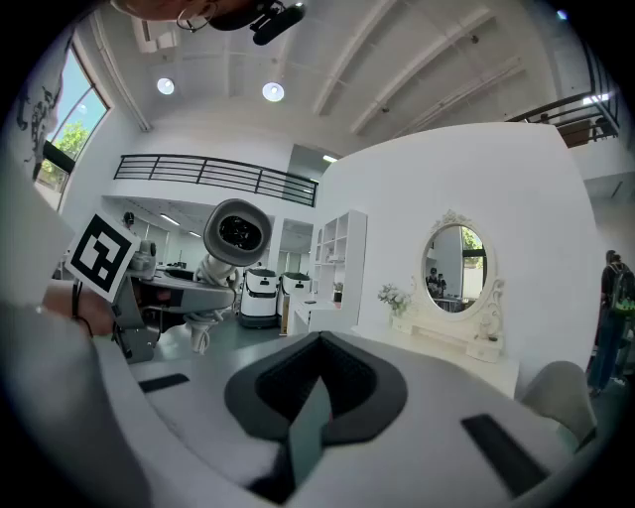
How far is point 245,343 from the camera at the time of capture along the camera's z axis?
1.831 m

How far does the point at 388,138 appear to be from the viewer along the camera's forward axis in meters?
3.981

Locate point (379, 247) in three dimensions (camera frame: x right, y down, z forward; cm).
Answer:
(60.8, -10.5, 147.2)

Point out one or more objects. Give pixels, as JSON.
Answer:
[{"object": "hair dryer", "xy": [236, 231]}]

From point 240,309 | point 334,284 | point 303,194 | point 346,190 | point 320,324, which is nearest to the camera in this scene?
point 320,324

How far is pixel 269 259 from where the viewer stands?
330.3cm

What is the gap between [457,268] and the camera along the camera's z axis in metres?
0.765

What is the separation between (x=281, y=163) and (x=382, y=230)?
367.5 cm

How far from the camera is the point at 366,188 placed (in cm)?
180.7

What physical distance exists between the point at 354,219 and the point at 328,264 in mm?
699

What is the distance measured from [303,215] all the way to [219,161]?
2667mm

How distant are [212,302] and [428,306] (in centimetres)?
116.9

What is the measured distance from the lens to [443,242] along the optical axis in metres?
0.879

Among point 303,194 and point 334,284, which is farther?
point 303,194

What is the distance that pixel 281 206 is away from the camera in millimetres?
3448

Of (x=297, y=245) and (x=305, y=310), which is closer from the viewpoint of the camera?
(x=305, y=310)

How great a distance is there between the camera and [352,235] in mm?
1648

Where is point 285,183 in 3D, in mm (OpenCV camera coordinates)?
(-919, -1971, 3657)
